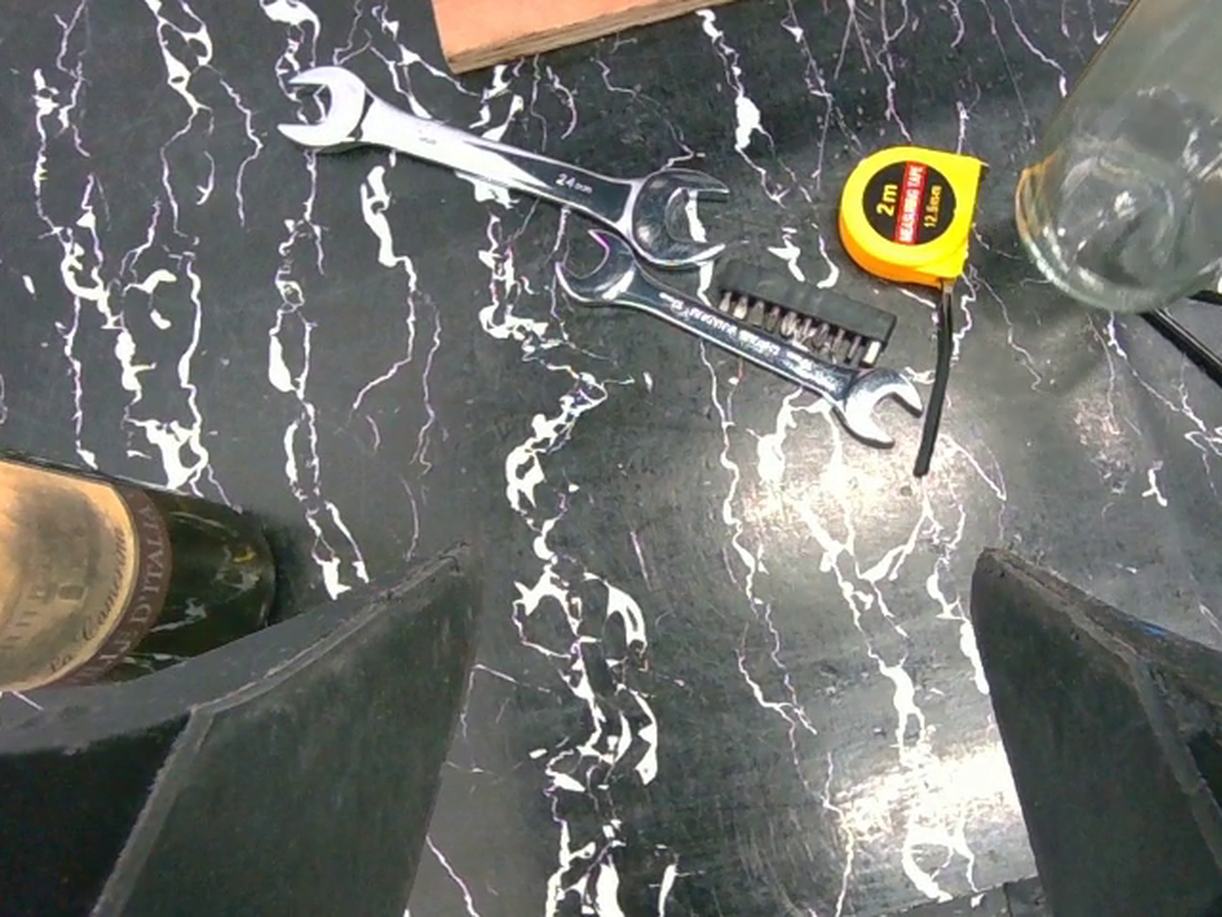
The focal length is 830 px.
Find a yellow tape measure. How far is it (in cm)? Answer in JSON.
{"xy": [911, 186], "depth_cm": 35.3}
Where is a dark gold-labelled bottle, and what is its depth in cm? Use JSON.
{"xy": [107, 574], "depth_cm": 25.3}
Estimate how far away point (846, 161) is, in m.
0.380
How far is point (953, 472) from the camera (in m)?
0.348
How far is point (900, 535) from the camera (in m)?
0.343
